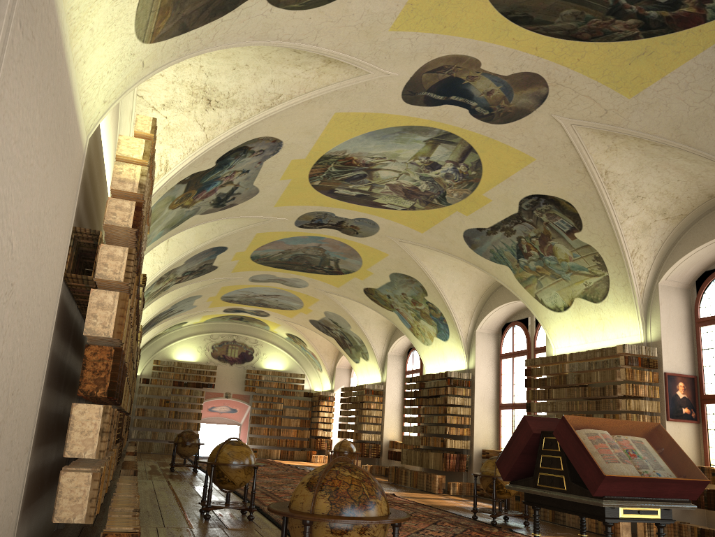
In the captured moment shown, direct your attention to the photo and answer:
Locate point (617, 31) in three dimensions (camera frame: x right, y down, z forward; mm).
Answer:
(3706, -3544, 8821)

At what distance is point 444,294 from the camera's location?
2008 centimetres

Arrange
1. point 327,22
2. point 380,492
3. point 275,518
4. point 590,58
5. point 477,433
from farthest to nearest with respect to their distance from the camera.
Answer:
point 477,433 → point 275,518 → point 590,58 → point 327,22 → point 380,492

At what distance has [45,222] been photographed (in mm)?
4422

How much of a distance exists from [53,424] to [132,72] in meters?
4.08

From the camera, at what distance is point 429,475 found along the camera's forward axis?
1965 centimetres

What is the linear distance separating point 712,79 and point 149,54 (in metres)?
7.92

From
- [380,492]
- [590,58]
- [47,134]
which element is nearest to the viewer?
[47,134]

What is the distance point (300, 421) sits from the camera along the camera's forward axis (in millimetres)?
35235

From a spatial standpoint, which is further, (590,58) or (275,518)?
(275,518)

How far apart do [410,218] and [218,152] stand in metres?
6.98

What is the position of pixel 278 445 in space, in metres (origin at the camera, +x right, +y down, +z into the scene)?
(-4.38, 9.15, 34.54)

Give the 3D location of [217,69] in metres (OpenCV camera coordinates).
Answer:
(-2.10, -3.16, 9.28)

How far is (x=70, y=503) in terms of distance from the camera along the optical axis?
5.62 m

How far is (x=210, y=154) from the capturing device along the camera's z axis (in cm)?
1072

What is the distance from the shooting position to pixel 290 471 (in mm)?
24614

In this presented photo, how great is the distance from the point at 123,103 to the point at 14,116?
22.6 feet

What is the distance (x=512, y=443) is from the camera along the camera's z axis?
279 inches

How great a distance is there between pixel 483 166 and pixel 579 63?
3.76 meters

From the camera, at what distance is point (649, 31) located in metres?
8.70

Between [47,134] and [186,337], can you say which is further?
[186,337]

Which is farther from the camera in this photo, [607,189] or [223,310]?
[223,310]

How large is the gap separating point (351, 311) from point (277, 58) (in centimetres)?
1818
